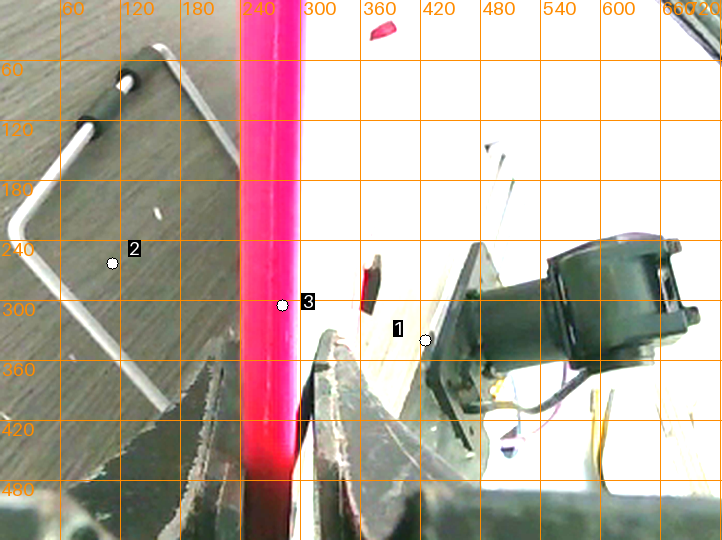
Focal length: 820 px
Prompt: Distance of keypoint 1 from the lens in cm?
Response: ~54.8 centimetres

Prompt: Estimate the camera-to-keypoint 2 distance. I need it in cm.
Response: ~29.2 centimetres

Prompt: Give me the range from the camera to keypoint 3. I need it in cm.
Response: ~8.2 centimetres

